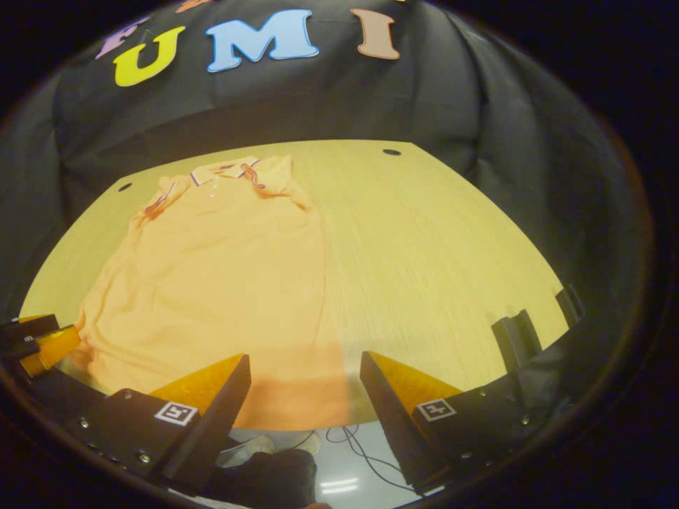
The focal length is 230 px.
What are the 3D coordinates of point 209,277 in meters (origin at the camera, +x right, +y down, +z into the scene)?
(-0.147, 0.030, 0.226)

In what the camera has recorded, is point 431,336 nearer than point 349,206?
Yes

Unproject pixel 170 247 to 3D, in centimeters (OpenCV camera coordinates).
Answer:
(-23.7, -1.4, 25.5)

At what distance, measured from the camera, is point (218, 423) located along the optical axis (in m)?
0.06

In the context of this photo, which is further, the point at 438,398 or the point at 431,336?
the point at 431,336

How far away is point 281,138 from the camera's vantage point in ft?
2.02

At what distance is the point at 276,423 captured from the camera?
4.98 inches

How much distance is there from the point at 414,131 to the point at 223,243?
74.4 centimetres

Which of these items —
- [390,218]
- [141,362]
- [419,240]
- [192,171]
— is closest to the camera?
[141,362]

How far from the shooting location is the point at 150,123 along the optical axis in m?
0.42

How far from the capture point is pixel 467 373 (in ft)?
0.54

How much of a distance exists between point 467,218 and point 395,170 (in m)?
0.21

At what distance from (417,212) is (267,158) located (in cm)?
40.8

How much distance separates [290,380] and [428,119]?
34.10 inches

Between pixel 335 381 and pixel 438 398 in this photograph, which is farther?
pixel 335 381

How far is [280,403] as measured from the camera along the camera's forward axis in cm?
14.1

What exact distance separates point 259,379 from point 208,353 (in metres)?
0.06

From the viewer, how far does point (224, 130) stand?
1.773ft

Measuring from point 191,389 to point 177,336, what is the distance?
12.6cm

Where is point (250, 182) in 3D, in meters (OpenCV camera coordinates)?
(-0.173, -0.166, 0.405)

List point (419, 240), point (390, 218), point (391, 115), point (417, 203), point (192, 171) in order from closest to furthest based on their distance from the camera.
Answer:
point (419, 240) < point (390, 218) < point (417, 203) < point (192, 171) < point (391, 115)

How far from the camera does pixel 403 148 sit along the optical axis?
629 mm

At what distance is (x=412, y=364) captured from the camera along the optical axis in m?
0.17
